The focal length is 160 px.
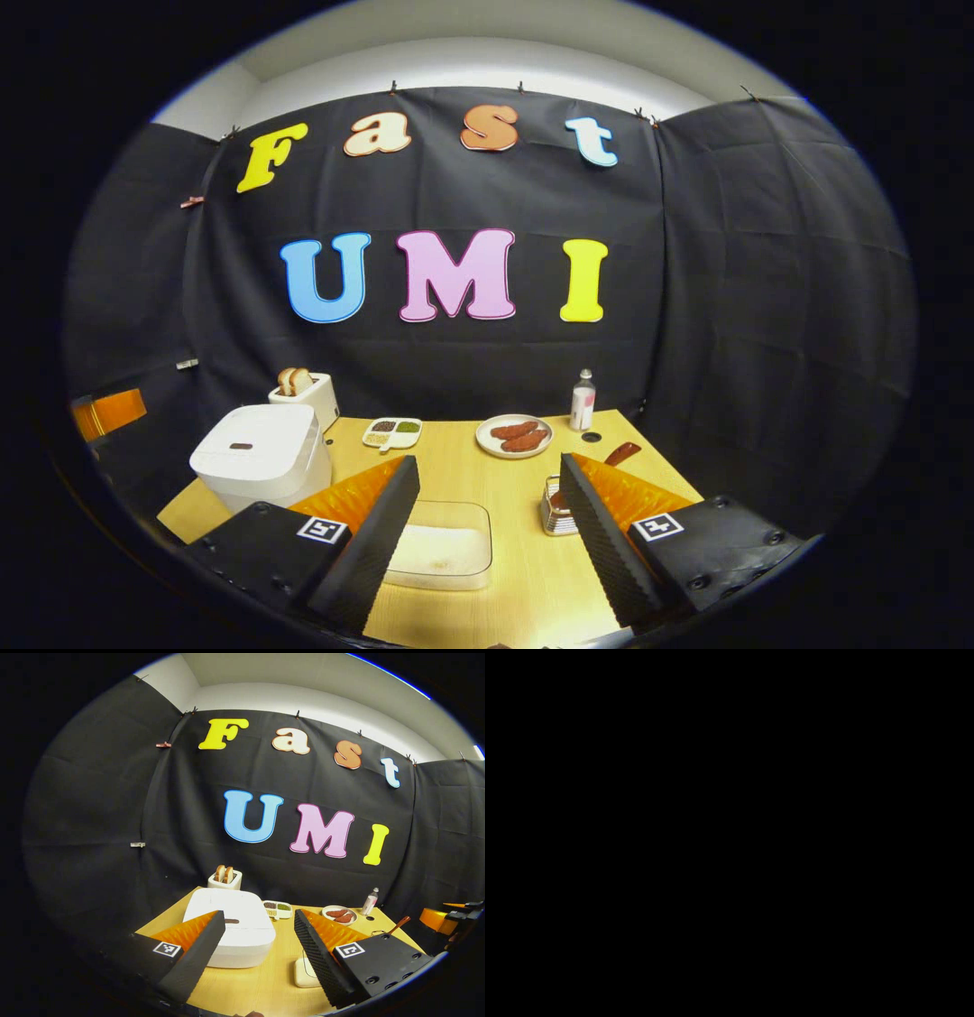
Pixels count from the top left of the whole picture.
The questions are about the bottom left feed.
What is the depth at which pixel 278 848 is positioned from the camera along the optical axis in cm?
86.1

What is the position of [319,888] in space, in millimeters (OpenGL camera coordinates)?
(447, -357, -823)

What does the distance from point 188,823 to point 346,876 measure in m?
1.00

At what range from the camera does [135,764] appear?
2.312ft

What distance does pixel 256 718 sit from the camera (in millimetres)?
855

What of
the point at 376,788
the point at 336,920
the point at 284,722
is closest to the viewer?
the point at 336,920

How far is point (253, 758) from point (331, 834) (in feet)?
2.26

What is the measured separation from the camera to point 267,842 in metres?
0.87

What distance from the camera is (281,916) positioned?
65.7cm

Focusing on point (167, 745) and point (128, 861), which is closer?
point (128, 861)

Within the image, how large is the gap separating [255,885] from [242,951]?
63.0cm

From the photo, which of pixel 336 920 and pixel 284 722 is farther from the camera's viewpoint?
pixel 284 722

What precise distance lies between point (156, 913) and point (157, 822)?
68.9 cm

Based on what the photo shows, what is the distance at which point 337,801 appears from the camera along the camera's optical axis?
793 millimetres

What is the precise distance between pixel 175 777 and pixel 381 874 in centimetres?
151.4

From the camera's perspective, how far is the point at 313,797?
0.82m

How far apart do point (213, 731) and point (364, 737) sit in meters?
1.10

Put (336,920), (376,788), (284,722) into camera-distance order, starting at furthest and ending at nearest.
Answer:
(284,722) > (376,788) > (336,920)

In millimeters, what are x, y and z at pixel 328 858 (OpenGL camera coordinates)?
(485, -151, -813)

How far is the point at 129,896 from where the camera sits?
0.74 meters

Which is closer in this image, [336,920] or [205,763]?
[336,920]

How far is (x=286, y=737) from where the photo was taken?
824 mm

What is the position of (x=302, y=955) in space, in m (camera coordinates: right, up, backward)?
(0.194, -0.471, -0.378)
